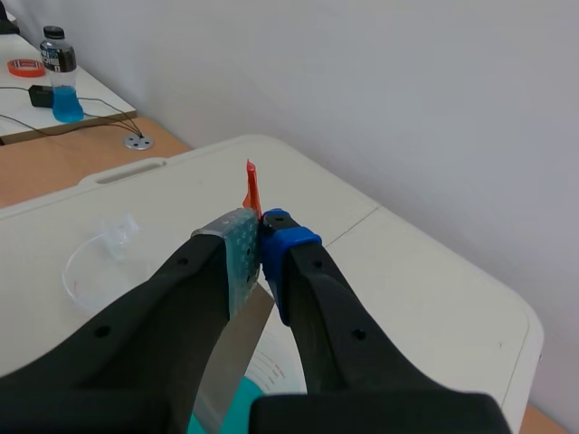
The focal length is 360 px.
Operator: Along whichever side is longest, how long is the blue solution at [67, 110]? Tell me briefly.
Robot: Roughly 9.1cm.
Operator: Which of the handle and the blue solution at [67, 110] is the camera farther from? Tell me briefly.
Robot: Probably the blue solution.
